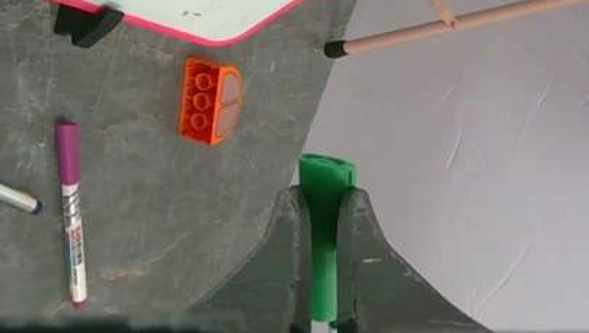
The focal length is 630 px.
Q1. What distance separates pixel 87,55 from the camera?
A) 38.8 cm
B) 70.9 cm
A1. A)

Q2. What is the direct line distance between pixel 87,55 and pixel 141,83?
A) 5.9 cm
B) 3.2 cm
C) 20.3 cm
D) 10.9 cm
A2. A)

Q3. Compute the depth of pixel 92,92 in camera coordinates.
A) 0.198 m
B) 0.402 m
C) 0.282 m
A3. B)

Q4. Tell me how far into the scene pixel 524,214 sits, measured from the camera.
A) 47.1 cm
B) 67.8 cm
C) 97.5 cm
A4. B)

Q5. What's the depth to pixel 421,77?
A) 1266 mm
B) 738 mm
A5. B)

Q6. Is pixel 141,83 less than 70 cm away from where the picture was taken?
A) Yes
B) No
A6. A)

